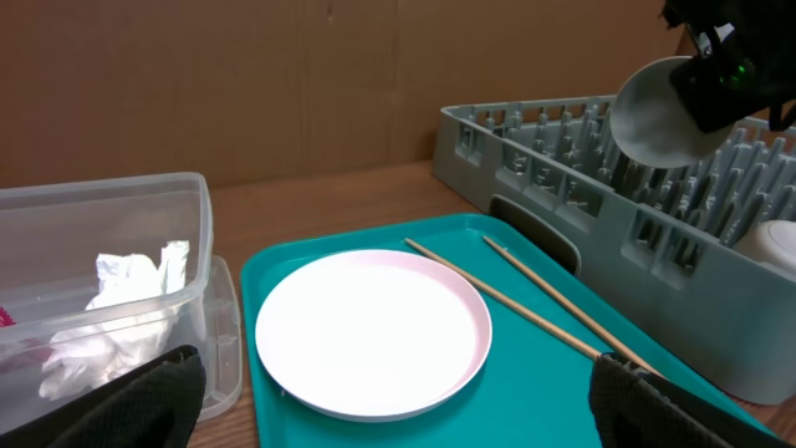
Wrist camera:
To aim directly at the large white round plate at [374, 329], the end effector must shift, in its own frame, down.
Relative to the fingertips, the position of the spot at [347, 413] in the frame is lower.
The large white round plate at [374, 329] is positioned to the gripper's left.
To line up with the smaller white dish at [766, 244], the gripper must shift right.
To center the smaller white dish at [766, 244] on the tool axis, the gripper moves 0.27 m to the right and 0.07 m down.
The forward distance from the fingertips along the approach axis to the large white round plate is 0.19 m.
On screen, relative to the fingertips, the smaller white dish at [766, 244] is higher.
